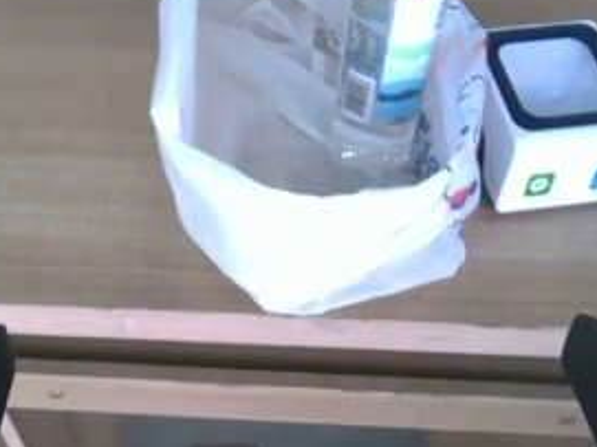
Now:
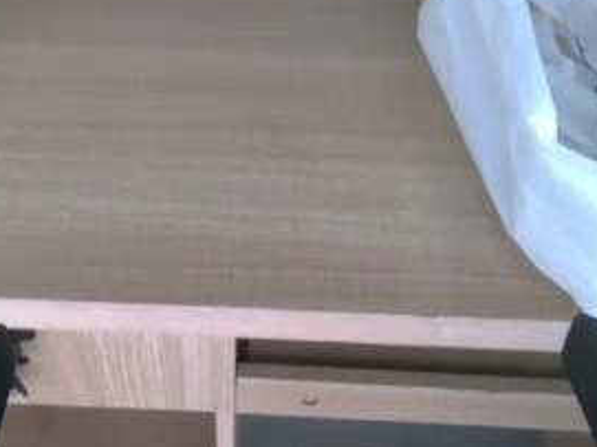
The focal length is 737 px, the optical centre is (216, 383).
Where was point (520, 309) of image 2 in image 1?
[199, 301]
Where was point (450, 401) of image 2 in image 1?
[189, 394]
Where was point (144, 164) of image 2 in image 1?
out of view
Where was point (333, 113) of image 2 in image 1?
[77, 109]
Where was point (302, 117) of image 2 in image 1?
[45, 114]
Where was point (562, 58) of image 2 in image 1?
[314, 51]
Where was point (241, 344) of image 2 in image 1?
out of view
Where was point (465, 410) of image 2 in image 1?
[209, 403]
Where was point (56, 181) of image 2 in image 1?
out of view
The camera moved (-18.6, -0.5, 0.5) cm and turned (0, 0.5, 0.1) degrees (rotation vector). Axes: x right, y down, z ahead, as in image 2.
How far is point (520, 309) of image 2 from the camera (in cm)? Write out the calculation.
Match in image 1: (199, 301)
Lens distortion: small
Without the rotation = (199, 301) rotated by (0, -0.5, -0.1) degrees = (192, 301)
Shift in x = 192 - 520 = -328 px
Pixels from centre = 192 - 216 = -24 px
Depth = (focal length × move right - pixels from centre × move ahead) / shift = (737 × (-18.6) - (-24) × 0.5) / (-328) = (-13708.2 - (-12)) / (-328) = -13696.2 / (-328) = 41.8 cm
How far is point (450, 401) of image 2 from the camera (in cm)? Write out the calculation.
Match in image 1: (189, 394)
Lens distortion: small
Without the rotation = (189, 394) rotated by (0, -0.5, -0.1) degrees = (183, 394)
Shift in x = 183 - 450 = -267 px
Pixels from centre = 183 - 216 = -33 px
Depth = (focal length × move right - pixels from centre × move ahead) / shift = (737 × (-18.6) - (-33) × 0.5) / (-267) = (-13708.2 - (-16.5)) / (-267) = -13691.7 / (-267) = 51.3 cm
